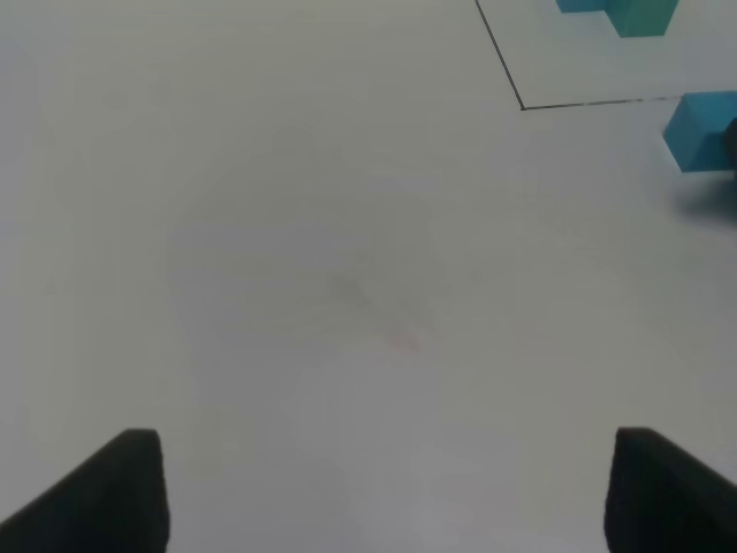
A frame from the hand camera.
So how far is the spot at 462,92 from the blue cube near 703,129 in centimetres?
17.2
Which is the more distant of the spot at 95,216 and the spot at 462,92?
spot at 462,92
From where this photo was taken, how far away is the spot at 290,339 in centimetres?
39.5
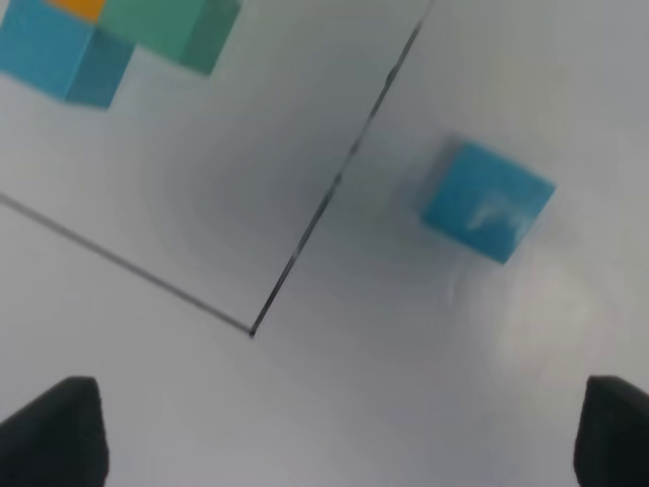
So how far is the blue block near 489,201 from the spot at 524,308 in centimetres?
6.8
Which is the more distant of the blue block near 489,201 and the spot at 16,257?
spot at 16,257
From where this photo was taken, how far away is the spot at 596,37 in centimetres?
27.3
